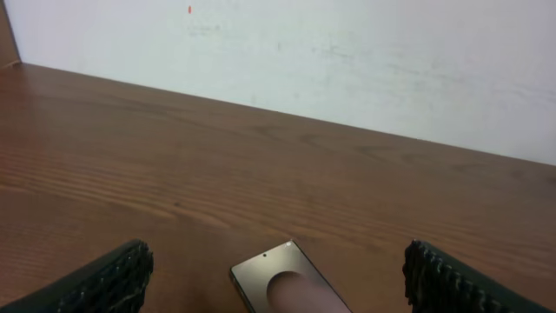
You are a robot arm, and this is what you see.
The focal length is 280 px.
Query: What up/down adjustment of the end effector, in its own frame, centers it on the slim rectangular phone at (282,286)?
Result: down 5.8 in
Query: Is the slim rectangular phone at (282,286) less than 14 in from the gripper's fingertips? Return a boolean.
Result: true
